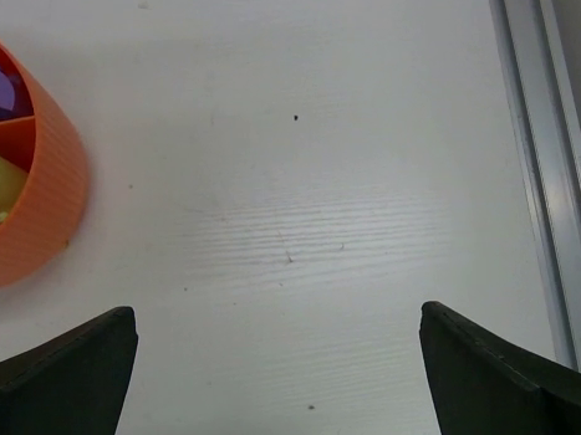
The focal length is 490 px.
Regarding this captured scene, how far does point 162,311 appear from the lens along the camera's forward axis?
33.1 cm

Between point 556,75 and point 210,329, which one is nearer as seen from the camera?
point 210,329

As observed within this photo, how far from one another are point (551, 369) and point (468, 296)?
0.868 ft

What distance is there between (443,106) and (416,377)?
0.20 meters

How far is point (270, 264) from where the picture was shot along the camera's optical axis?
0.34 meters

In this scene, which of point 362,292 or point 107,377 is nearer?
point 107,377

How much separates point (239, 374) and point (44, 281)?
148 millimetres

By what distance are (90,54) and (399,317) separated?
0.29 meters

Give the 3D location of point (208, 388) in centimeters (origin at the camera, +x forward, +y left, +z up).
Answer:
(32.1, 5.5, -11.4)

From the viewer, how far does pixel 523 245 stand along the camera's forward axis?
0.35 metres

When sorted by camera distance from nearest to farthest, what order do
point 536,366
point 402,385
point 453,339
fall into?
point 536,366 < point 453,339 < point 402,385

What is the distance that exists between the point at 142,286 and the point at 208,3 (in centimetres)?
21.8

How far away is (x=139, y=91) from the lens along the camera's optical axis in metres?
0.36

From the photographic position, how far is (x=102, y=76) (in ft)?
1.20

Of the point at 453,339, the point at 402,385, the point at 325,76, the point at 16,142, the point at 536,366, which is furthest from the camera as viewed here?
the point at 325,76

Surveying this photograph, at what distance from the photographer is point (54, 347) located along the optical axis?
0.347ft

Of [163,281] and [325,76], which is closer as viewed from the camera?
[163,281]

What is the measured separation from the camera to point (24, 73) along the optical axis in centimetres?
26.0

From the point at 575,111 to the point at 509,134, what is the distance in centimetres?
7.1

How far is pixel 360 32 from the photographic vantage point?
0.38m

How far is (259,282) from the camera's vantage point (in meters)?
0.34

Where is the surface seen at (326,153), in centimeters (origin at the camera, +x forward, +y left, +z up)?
(36.0, -2.6, 4.6)

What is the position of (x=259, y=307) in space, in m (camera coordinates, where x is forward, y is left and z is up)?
(0.334, 0.021, -0.062)
